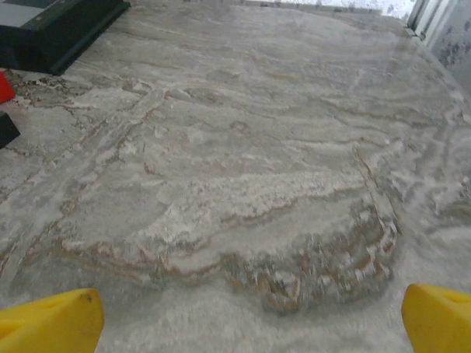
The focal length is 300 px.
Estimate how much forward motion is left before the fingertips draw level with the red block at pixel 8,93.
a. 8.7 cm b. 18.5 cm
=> b
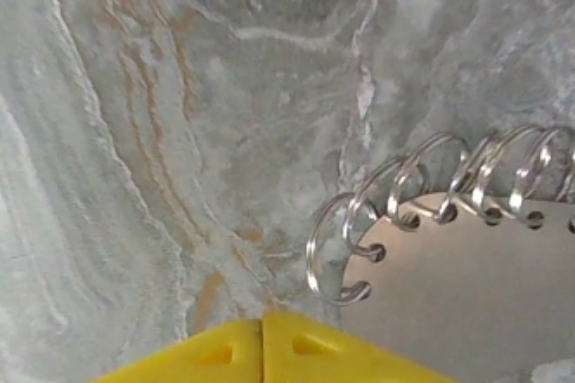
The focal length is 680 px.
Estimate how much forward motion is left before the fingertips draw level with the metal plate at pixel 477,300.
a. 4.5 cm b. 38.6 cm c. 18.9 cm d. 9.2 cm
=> a
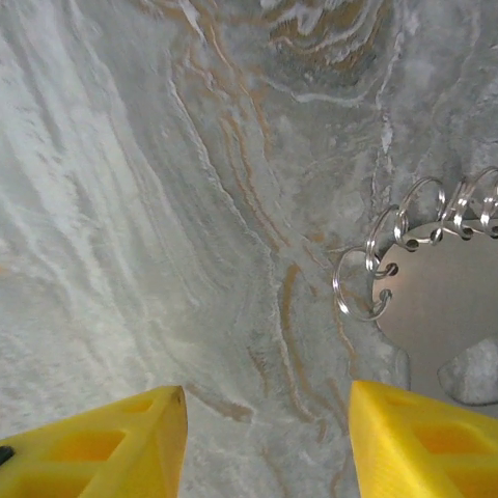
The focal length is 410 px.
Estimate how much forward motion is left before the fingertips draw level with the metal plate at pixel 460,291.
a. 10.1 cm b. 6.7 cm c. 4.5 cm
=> c
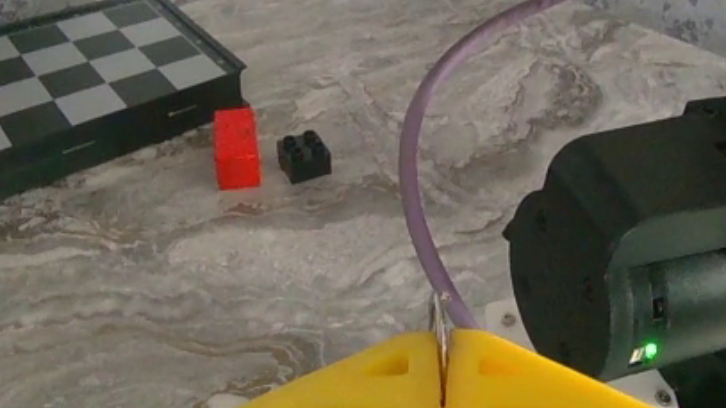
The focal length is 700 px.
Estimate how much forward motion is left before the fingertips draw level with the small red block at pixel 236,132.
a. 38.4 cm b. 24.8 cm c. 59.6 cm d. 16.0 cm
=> a
